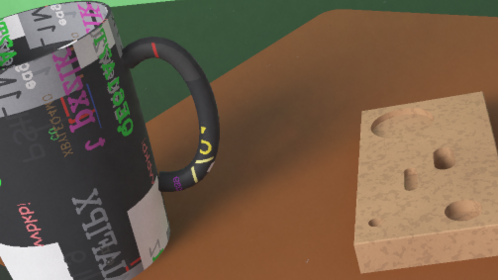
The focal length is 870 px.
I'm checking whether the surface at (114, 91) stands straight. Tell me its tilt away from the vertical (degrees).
approx. 1°
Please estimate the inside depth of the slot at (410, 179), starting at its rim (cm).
approx. 0.3 cm
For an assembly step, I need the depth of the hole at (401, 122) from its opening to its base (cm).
approx. 0.4 cm
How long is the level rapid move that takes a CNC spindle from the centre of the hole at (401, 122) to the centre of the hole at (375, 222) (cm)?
approx. 9.0 cm
